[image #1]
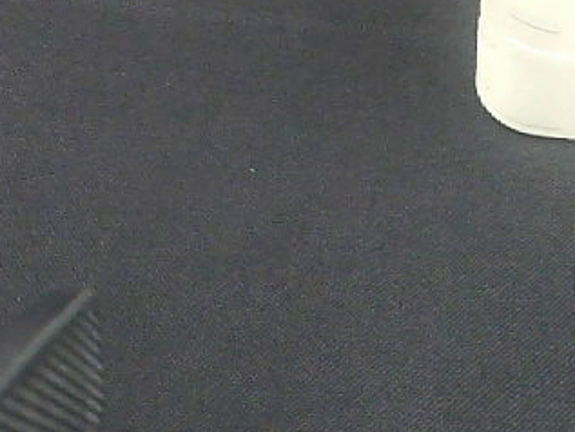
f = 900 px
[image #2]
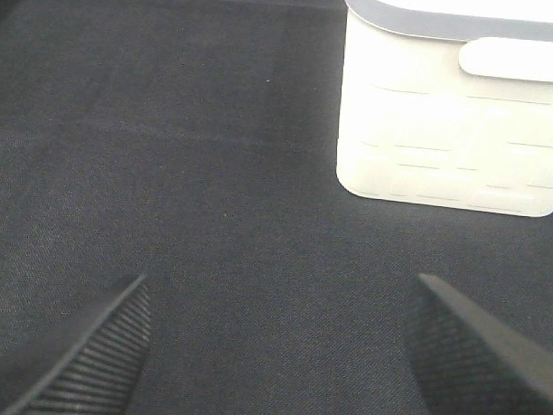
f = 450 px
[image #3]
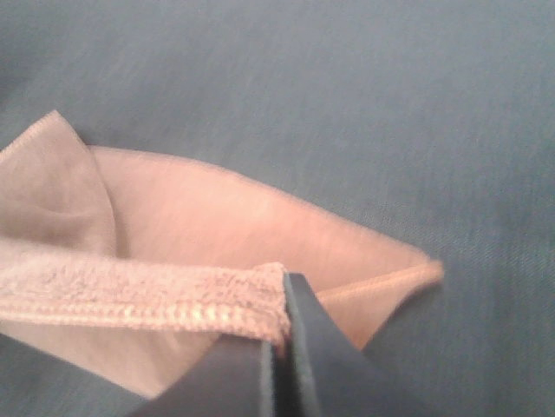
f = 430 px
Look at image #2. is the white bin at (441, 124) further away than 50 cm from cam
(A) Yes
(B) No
(B)

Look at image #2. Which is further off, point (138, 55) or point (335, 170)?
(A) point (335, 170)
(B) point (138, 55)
(B)

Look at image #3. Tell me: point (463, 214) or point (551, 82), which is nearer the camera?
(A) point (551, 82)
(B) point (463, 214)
(B)

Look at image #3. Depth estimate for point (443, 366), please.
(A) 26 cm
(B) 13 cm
(A)

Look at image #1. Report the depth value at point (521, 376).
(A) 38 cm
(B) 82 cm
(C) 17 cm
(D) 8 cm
(A)

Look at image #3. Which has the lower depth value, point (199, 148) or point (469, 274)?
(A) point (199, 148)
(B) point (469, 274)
(B)

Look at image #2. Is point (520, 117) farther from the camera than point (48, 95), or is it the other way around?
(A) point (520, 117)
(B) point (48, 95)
(B)

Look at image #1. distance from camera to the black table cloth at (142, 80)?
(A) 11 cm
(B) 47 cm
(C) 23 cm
(B)

